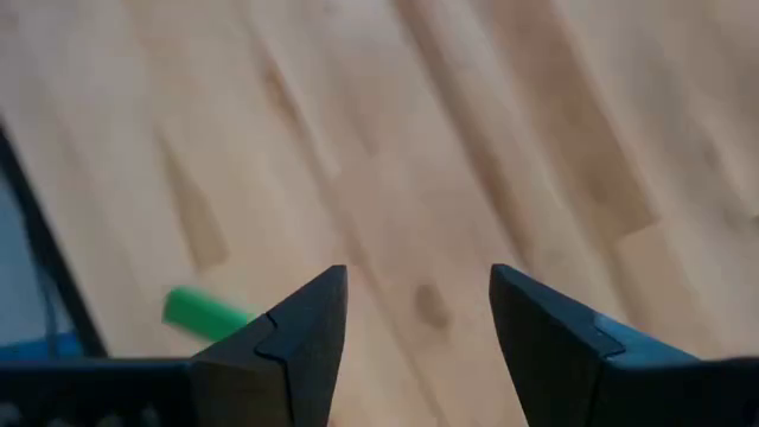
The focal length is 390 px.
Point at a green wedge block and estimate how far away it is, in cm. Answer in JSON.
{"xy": [196, 312], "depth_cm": 27.5}
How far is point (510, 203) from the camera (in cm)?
24.9
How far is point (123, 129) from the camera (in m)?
0.290
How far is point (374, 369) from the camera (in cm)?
26.8
